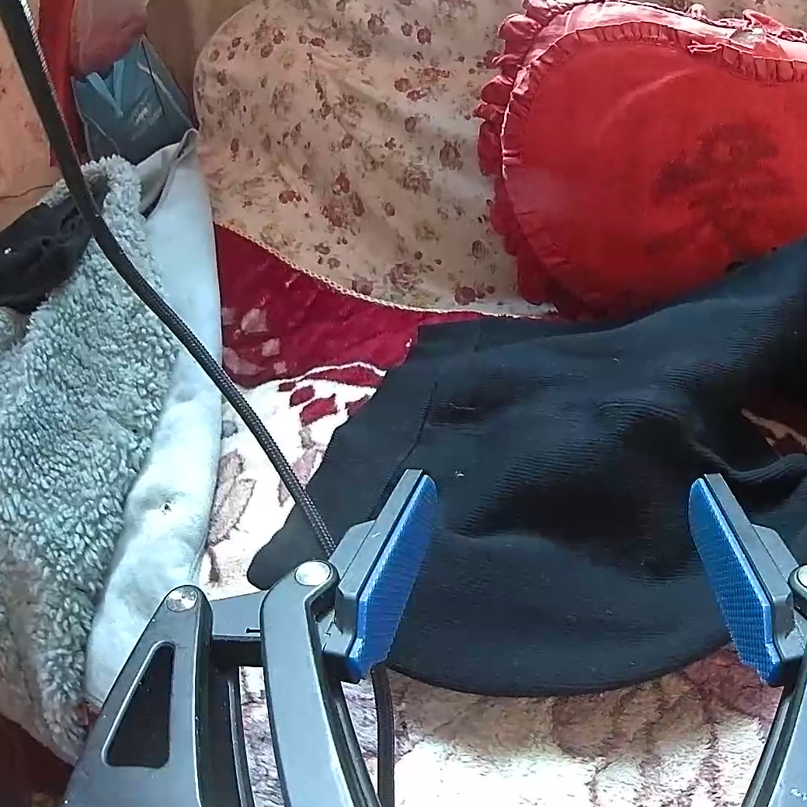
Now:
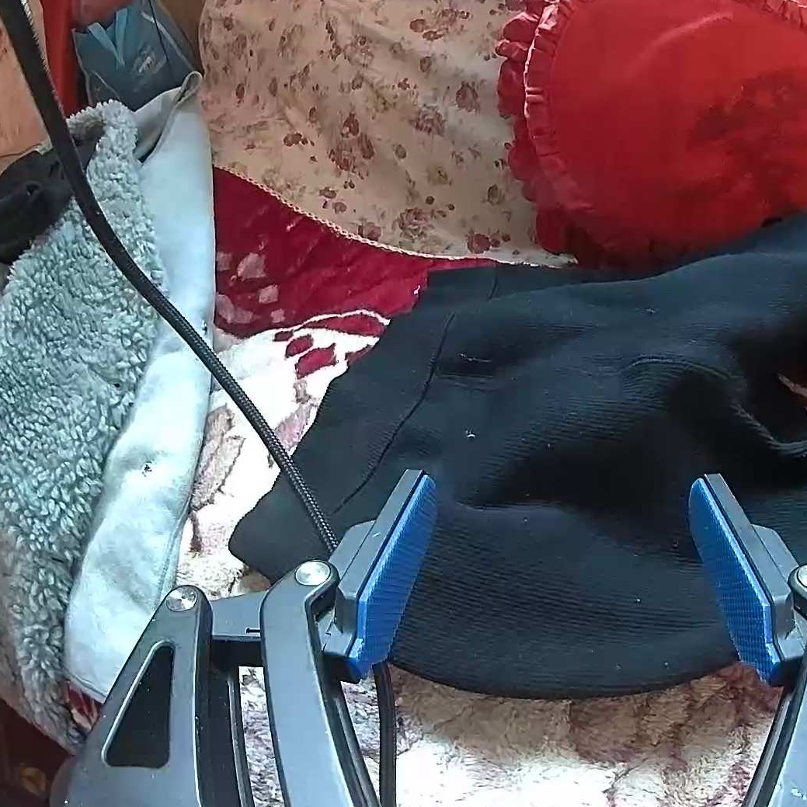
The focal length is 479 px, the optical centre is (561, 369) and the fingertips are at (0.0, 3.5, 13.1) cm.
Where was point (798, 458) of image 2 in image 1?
[755, 484]
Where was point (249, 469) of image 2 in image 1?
[262, 508]
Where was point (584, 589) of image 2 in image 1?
[564, 603]
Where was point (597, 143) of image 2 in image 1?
[570, 200]
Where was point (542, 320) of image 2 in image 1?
[523, 369]
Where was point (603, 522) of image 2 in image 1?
[580, 546]
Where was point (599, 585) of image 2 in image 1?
[577, 599]
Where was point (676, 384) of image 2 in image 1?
[639, 425]
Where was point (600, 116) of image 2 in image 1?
[572, 174]
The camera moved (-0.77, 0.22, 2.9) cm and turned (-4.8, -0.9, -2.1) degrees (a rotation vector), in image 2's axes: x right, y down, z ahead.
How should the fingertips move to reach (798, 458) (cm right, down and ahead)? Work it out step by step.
In image 1: (755, 484)
Lens distortion: too large to triangulate
Depth by eye ≈ 19.5 cm
Right of the camera ≈ 10.7 cm
Down from the camera ≈ 4.0 cm
Offset = (right, down, depth) − fingertips = (10.7, 4.0, 19.5) − (0.0, 3.5, 13.1) = (10.7, 0.5, 6.4) cm
Would closing now pinch that exact spot? no
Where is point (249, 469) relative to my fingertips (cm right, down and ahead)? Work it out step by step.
In image 1: (262, 508)
Lens distortion: too large to triangulate
Depth by eye ≈ 21.5 cm
Right of the camera ≈ -16.8 cm
Down from the camera ≈ 5.4 cm
Offset = (right, down, depth) − fingertips = (-16.8, 5.4, 21.5) − (0.0, 3.5, 13.1) = (-16.8, 1.9, 8.4) cm
Would closing now pinch that exact spot? no
